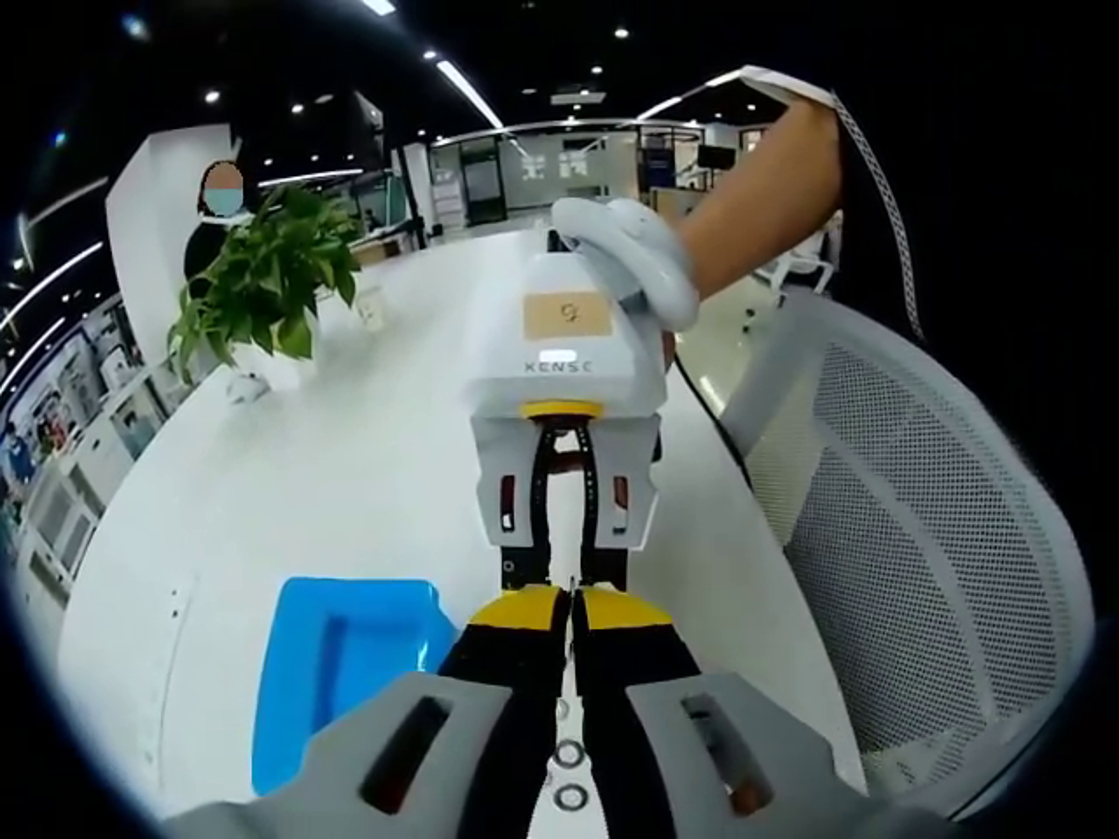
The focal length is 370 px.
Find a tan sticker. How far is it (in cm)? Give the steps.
Pixel: (565, 313)
Opposite edges: (525, 317), (609, 312)
Size in the image = √((609 - 525)² + (317 - 312)²) = 84 px
Physical size ≈ 2.4 cm
Distance from the camera = focal length × physical size / size in the image = 370 × 2.4 / 84 = 10.6 cm
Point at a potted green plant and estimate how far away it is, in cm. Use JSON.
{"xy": [289, 271], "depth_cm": 36.7}
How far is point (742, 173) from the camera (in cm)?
18.9
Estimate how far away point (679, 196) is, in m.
4.24
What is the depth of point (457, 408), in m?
0.42
